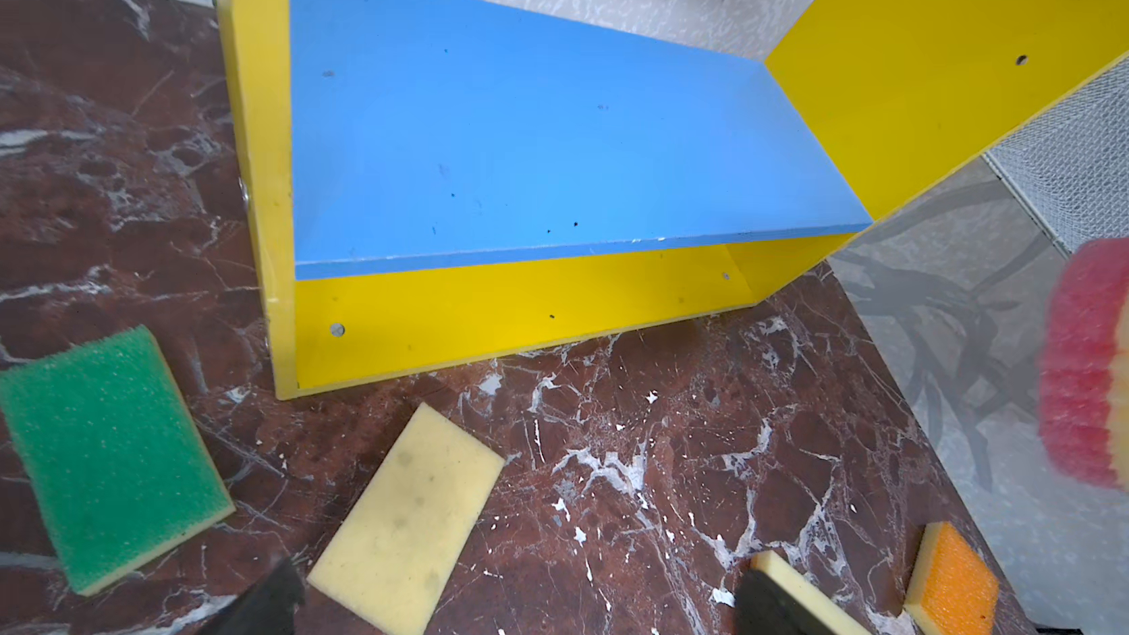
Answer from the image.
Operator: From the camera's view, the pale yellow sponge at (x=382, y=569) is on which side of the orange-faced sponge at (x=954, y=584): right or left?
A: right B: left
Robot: B
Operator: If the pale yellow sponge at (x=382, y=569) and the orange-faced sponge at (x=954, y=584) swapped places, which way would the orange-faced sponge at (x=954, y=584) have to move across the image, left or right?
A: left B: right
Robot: A
